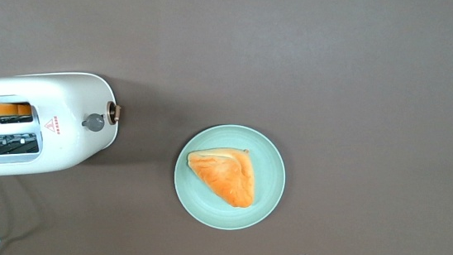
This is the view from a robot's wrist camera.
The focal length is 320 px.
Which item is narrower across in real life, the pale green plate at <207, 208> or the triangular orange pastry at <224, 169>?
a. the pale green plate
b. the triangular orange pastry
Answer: b
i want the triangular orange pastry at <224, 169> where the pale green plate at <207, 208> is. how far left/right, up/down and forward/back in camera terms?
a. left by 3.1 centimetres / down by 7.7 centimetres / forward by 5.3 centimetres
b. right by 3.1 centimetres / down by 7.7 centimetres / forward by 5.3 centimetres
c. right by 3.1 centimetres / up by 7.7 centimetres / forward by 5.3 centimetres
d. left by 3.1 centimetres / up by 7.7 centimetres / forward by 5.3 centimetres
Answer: a
